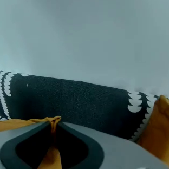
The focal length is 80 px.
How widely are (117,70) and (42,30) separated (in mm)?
243

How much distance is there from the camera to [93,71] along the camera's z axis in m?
0.25

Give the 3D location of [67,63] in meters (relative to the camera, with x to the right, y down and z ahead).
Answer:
(-0.049, -0.064, 0.241)

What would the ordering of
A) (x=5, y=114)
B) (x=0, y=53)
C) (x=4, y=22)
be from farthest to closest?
(x=5, y=114) > (x=0, y=53) > (x=4, y=22)

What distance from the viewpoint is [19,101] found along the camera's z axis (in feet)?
0.81

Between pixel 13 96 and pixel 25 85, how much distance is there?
3.36 inches

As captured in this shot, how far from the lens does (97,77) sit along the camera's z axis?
261 mm

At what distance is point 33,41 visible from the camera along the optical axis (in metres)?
0.20

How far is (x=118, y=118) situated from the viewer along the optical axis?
24.1 cm

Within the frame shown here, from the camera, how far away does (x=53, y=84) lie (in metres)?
0.24

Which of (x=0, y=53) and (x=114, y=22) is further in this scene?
(x=0, y=53)

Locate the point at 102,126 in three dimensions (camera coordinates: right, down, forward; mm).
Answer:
(63, 130, 251)

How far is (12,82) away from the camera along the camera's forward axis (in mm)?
234

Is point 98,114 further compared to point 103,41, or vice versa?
point 98,114

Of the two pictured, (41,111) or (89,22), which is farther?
(41,111)

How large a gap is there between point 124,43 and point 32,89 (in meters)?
0.31

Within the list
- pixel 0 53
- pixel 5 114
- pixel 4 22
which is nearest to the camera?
pixel 4 22

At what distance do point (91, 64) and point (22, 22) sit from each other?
0.808 feet

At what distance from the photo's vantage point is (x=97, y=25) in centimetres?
18.1

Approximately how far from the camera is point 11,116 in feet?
0.92

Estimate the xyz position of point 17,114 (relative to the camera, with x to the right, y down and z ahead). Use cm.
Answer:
(-29.1, 14.2, 26.9)

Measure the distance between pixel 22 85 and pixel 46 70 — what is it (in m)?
0.11

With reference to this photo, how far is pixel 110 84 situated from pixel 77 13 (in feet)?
0.72
